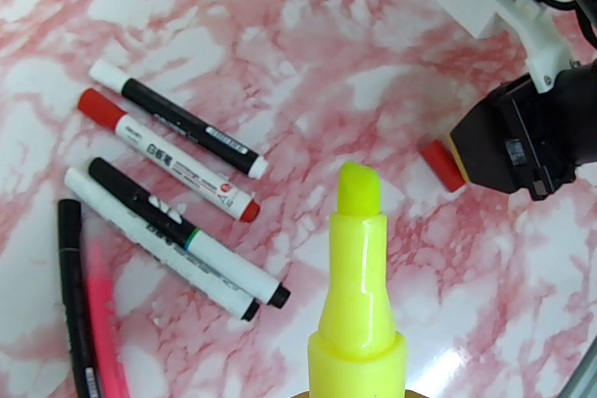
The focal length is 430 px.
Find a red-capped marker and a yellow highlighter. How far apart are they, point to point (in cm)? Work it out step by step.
Red-capped marker: at (94, 103), depth ≈ 23.5 cm
Yellow highlighter: at (357, 353), depth ≈ 5.7 cm
Offset in the image plane ≈ 18.7 cm
Depth offset = 23.5 - 5.7 = 17.8 cm
Distance = √(offset in the image plane² + depth offset²) = √(18.7² + 17.8²) = 25.8 cm
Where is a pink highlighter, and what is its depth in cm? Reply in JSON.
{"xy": [99, 282], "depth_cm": 20.8}
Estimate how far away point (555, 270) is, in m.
0.32
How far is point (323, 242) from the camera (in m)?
0.27
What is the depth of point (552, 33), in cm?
22.6
